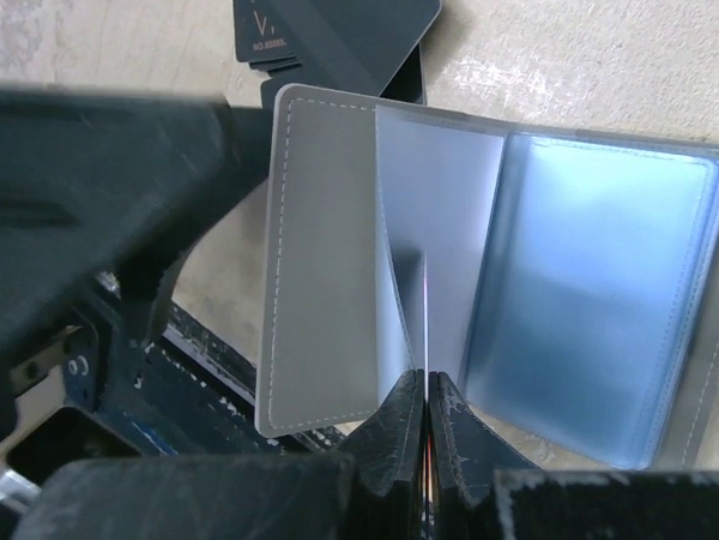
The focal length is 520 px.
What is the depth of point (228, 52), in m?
0.242
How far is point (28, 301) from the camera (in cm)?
10.7
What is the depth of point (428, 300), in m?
0.163
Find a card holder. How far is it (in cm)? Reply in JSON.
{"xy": [423, 167], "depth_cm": 15.4}
